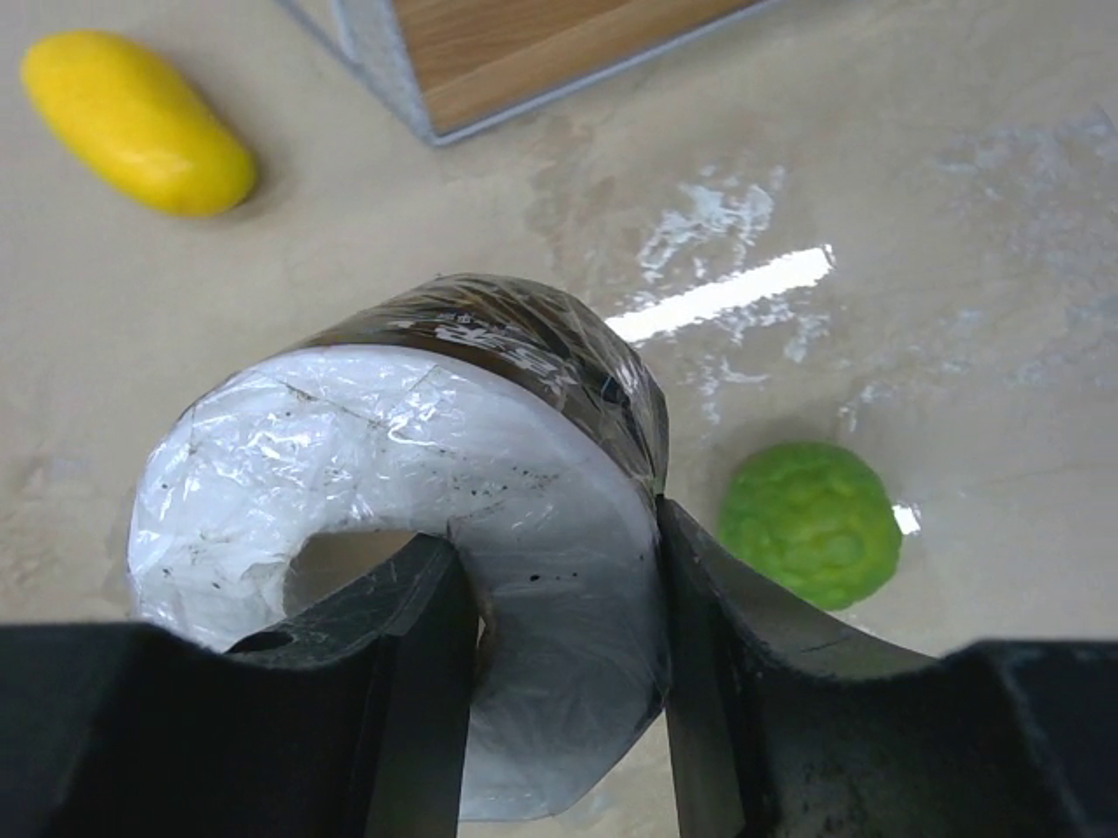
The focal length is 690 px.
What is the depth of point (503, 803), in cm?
12.8
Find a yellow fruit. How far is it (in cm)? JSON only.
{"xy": [117, 105], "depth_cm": 31.8}
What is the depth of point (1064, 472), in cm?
31.0
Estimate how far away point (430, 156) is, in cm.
34.8
